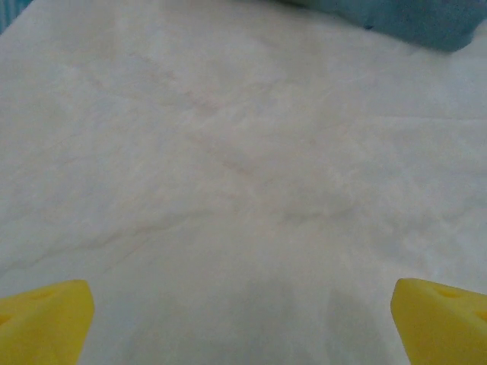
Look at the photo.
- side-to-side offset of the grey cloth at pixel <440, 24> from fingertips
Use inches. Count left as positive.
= -5
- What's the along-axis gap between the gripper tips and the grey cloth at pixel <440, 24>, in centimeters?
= 13
